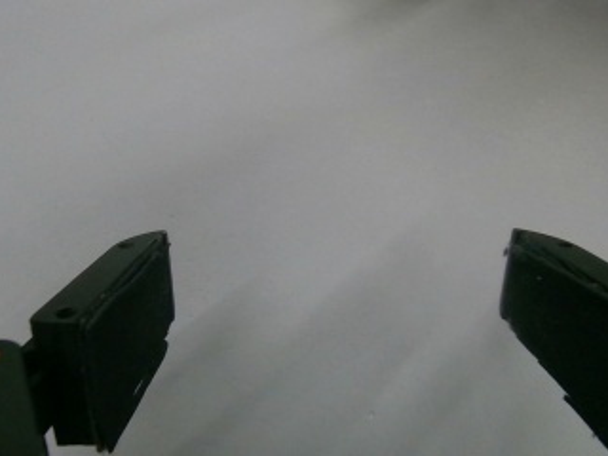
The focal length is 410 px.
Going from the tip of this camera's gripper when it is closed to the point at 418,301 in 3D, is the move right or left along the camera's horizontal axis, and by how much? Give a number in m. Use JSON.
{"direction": "right", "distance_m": 0.029}

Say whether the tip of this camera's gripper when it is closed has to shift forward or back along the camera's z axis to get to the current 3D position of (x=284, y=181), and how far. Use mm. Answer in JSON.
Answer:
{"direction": "forward", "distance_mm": 36}

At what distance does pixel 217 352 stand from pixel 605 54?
0.219 meters

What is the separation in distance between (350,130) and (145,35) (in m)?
0.109

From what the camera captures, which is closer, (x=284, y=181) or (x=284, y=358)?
(x=284, y=358)

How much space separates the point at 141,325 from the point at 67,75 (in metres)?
0.146

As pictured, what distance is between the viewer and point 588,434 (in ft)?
0.364

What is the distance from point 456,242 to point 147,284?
102 mm

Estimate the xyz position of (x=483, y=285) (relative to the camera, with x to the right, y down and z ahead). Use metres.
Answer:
(0.057, 0.018, 0.132)

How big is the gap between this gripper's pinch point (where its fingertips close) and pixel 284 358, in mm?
32

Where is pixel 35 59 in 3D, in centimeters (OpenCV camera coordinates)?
(-11.9, -7.4, 17.8)

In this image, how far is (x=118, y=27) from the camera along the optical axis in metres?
0.192

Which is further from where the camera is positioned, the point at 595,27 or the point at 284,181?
the point at 595,27

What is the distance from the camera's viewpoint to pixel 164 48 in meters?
0.186

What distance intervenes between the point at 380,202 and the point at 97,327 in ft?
0.345

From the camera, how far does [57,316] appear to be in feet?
0.204

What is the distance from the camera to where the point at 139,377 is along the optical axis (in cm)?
7.8

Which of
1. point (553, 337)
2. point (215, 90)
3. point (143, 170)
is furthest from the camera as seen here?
point (215, 90)

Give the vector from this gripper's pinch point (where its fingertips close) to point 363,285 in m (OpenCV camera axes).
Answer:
(0.012, 0.011, 0.016)

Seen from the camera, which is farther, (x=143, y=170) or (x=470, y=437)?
(x=143, y=170)

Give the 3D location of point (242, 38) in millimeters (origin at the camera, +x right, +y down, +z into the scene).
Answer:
(-29, -88, 191)

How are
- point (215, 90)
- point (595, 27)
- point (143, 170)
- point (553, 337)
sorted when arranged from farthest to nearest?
point (595, 27) → point (215, 90) → point (143, 170) → point (553, 337)

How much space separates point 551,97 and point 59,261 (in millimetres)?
203

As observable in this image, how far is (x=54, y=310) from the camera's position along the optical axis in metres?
0.062

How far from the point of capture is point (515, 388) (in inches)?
4.57

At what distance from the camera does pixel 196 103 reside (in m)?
0.168

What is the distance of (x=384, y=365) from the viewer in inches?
4.63
